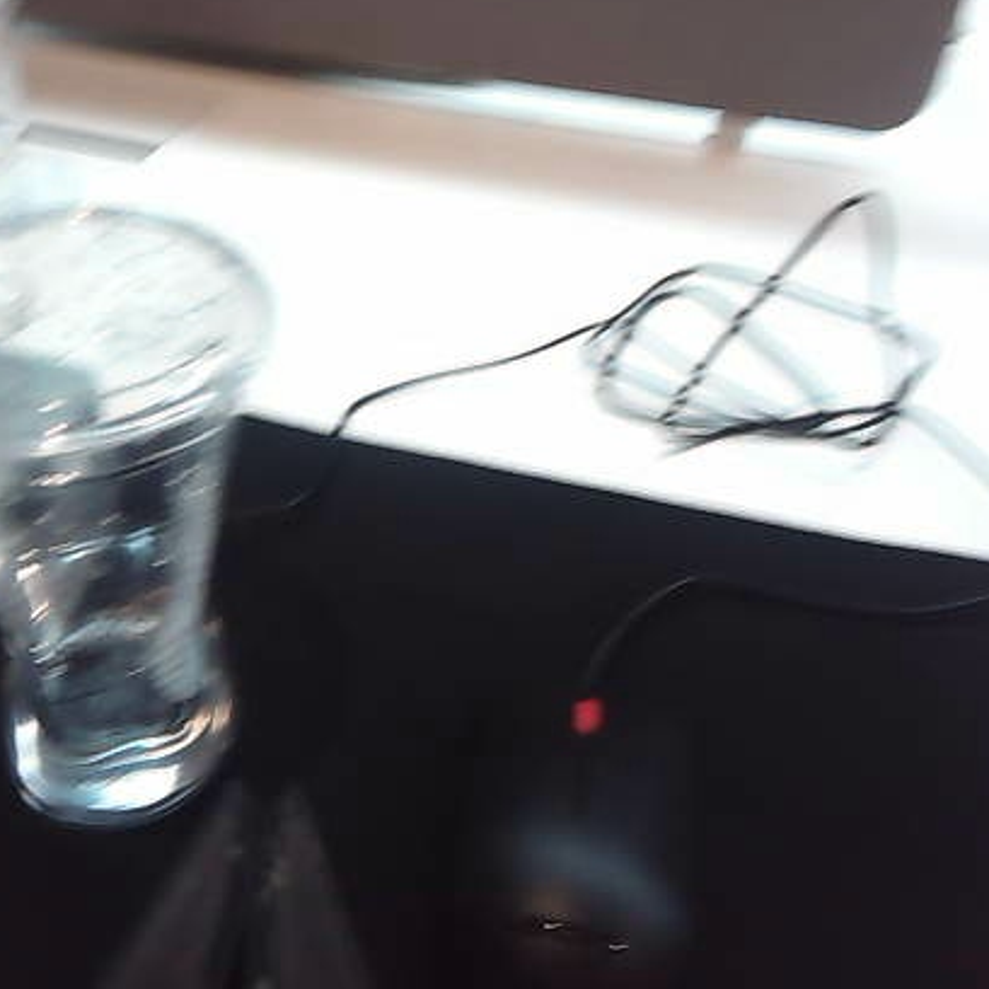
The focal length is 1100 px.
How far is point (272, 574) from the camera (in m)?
0.373
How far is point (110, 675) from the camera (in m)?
0.263
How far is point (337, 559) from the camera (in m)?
0.379
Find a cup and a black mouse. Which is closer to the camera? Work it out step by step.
Cup: at (54, 361), depth ≈ 21.8 cm
Black mouse: at (576, 862), depth ≈ 25.8 cm
Comparison: 21.8 < 25.8
Closer to the camera: cup
